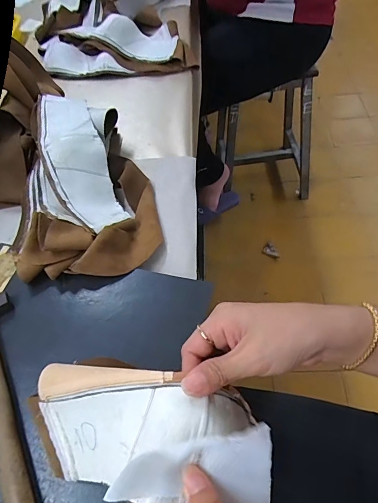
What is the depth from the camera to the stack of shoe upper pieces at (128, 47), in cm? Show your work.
Opposite edges: (41, 55), (188, 47)
Real span across the line of sight ≈ 31.4 cm
Apparent span = √((188 - 41)² + (55 - 47)²) = 147 px
Focal length ≈ 360 px
Depth = focal length · real span / apparent span = 360 · 31.4 / 147 = 76.9 cm
